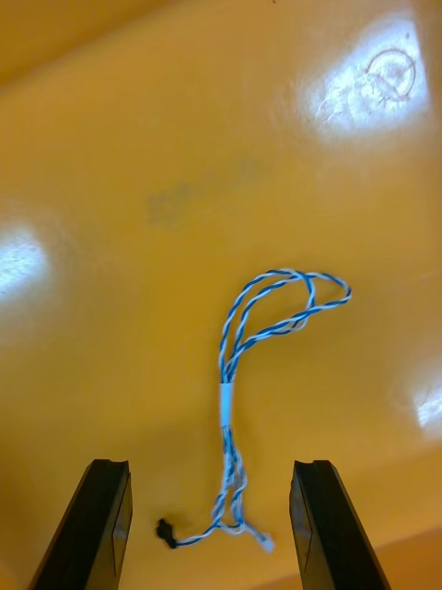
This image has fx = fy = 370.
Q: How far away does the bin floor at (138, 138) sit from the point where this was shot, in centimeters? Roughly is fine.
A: 14 centimeters
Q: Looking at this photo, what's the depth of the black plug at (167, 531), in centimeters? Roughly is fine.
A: 19 centimeters
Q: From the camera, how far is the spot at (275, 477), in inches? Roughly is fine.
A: 7 inches
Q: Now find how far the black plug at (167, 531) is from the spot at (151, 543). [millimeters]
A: 13 millimeters
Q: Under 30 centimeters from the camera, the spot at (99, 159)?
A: yep
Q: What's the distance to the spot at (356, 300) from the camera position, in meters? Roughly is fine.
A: 0.16 meters
